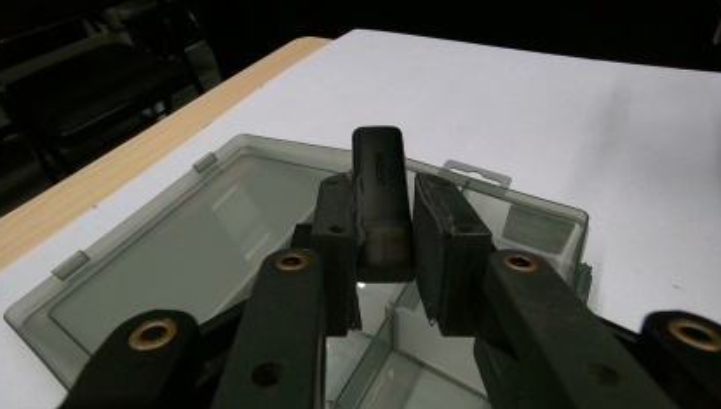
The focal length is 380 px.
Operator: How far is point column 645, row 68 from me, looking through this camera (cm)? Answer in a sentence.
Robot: Point column 645, row 68 appears at a camera distance of 38.8 cm.
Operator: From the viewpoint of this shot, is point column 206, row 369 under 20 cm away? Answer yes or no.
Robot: yes
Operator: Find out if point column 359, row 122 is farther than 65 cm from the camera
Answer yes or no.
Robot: no
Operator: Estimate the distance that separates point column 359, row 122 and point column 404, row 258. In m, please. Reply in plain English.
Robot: Straight-line distance, point column 359, row 122 to point column 404, row 258: 0.268 m.
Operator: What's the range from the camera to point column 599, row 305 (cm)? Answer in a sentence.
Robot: The estimated depth of point column 599, row 305 from the camera is 20.5 cm.
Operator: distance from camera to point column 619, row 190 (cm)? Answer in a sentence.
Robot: The distance between the lens and point column 619, row 190 is 26.6 cm.
